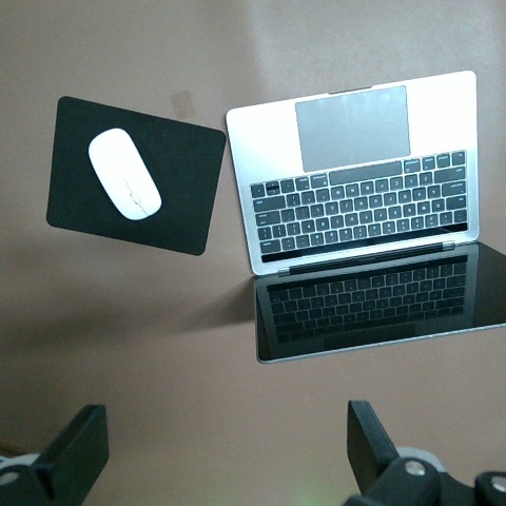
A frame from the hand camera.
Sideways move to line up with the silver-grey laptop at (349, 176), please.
Right by 127 millimetres
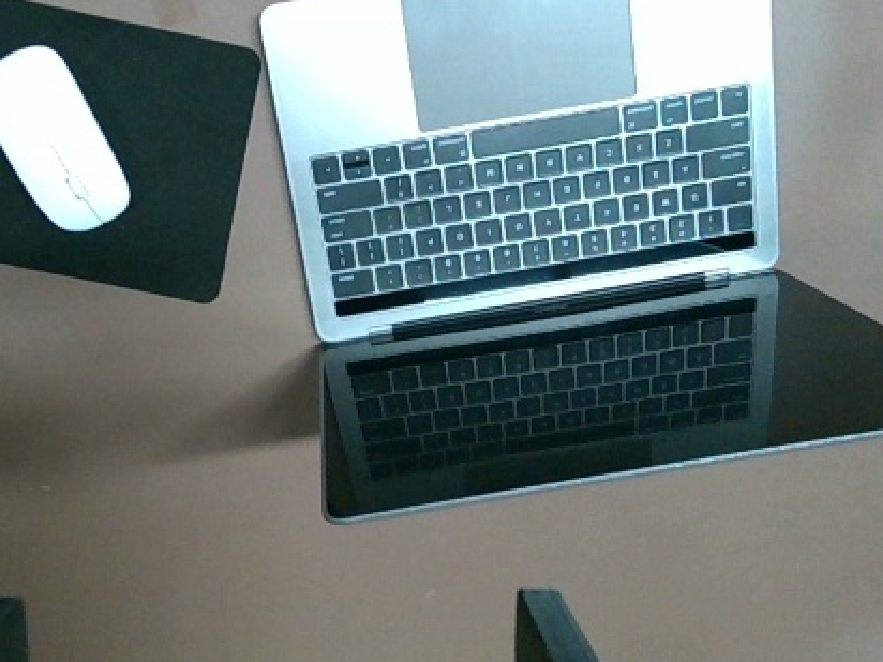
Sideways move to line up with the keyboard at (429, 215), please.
Right by 73 millimetres
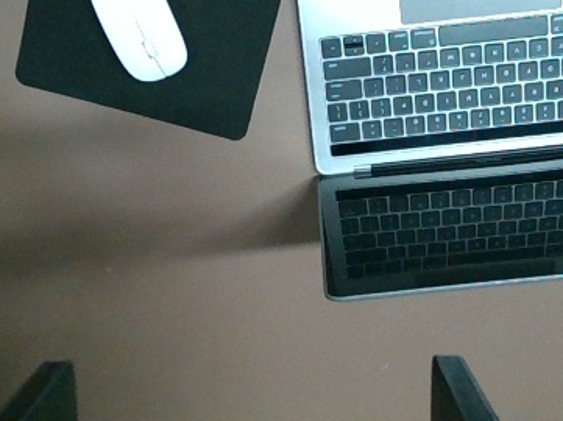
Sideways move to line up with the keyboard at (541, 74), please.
Right by 220 millimetres
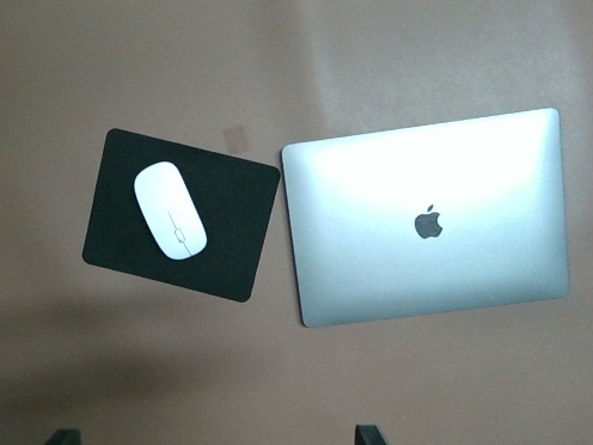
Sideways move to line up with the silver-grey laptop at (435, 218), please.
Right by 218 millimetres
